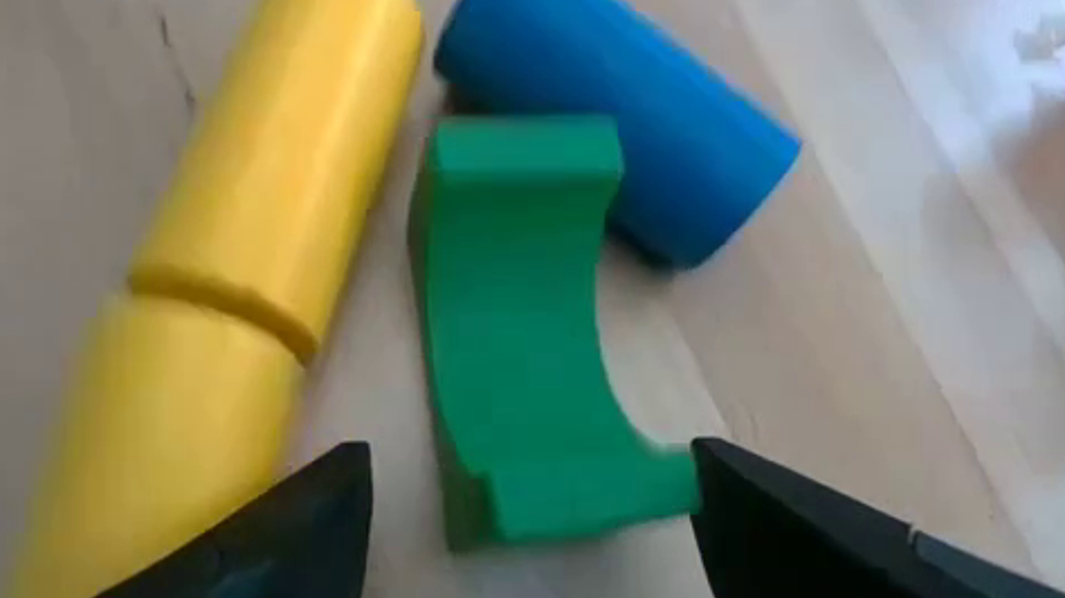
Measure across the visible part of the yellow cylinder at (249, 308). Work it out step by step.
Physical span ≈ 2.7 cm
Edges: (132, 267), (323, 335)
Apparent span = √((323 - 132)² + (335 - 267)²) = 203 px
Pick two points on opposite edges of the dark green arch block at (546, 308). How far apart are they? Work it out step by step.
Physical span ≈ 6.2 cm
Edges: (522, 119), (575, 538)
Apparent span = √((575 - 522)² + (538 - 119)²) = 422 px
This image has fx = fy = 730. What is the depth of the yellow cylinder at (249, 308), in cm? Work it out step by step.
Distance from the camera = focal length × physical span / apparent span = 730 × 2.7 / 203 = 9.7 cm
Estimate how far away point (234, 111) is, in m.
0.106
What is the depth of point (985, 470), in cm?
13.8
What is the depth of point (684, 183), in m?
0.116
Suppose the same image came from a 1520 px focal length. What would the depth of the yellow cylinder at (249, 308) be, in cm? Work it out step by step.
Distance from the camera = focal length × physical span / apparent span = 1520 × 2.7 / 203 = 20.2 cm
